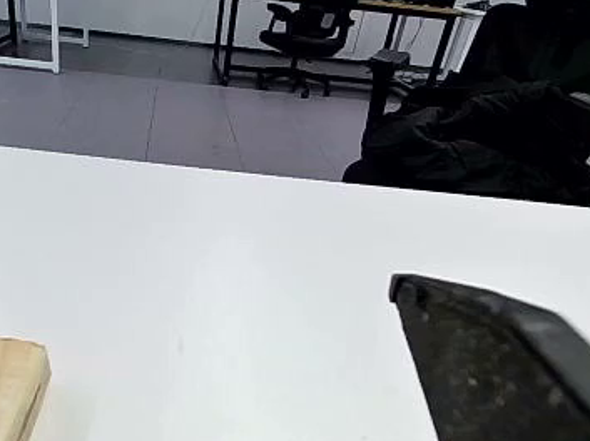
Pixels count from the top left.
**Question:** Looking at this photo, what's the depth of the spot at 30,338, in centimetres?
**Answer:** Its depth is about 18.5 cm.

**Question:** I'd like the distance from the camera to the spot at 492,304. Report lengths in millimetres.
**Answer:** Maybe 77 mm.

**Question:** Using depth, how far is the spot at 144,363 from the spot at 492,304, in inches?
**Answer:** Around 5.8 in, point to point.

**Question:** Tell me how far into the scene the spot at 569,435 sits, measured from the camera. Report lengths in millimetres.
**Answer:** I'd say 61 mm.

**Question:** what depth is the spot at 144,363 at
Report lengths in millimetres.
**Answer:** 188 mm or so.

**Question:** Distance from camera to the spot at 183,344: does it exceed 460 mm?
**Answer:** no

